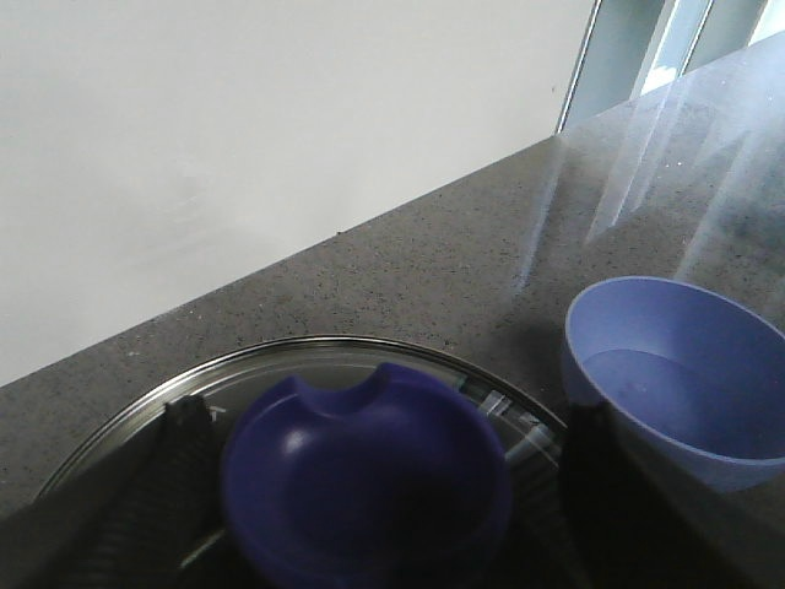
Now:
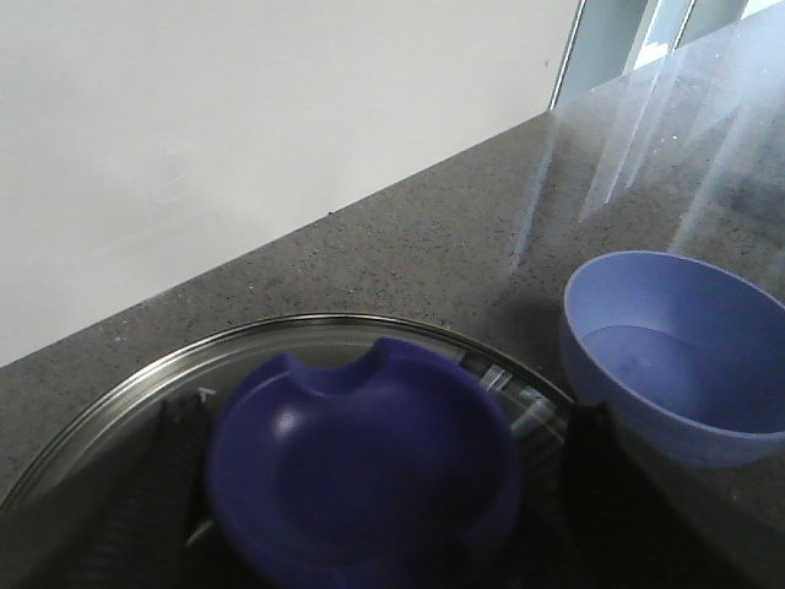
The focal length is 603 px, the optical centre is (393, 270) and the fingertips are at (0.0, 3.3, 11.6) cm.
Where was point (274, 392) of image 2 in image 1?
[283, 412]
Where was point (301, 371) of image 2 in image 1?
[308, 393]
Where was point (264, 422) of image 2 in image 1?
[274, 440]
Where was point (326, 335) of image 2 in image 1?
[333, 357]
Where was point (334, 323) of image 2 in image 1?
[339, 345]
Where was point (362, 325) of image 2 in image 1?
[366, 348]
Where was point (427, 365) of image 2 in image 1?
[427, 389]
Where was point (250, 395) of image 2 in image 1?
[261, 415]
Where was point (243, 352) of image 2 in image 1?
[254, 372]
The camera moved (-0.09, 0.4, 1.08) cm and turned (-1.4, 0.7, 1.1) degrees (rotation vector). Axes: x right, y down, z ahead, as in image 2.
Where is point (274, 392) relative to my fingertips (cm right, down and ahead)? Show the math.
Same point in image 1: (283, 412)
Lens distortion: small
With the camera's turn undone = (283, 412) rotated by (1.4, -0.7, -1.1) degrees = (279, 399)
Shift in y = 399 - 392 = 7 px, too small to triangulate
Depth by eye ~ 12.9 cm
Right of the camera = (x - centre x) * depth / focal length = (274 - 393) * 12.9 / 603 = -2.5 cm
Down from the camera = (y - centre y) * depth / focal length = (392 - 270) * 12.9 / 603 = 2.6 cm
Offset = (right, down, depth) - fingertips = (-2.5, 2.6, 12.9) - (0.0, 3.3, 11.6) = (-2.5, -0.7, 1.3) cm
Between the fingers? maybe
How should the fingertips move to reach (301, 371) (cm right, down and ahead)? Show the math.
Same point in image 1: (308, 393)
Lens distortion: small, but there's too little parallax to triangulate reliably
Depth by eye ~ 13.3 cm
Right of the camera = (x - centre x) * depth / focal length = (301 - 393) * 13.3 / 603 = -2.0 cm
Down from the camera = (y - centre y) * depth / focal length = (371 - 270) * 13.3 / 603 = 2.2 cm
Offset = (right, down, depth) - fingertips = (-2.0, 2.2, 13.3) - (0.0, 3.3, 11.6) = (-2.0, -1.1, 1.7) cm
Between the fingers? no
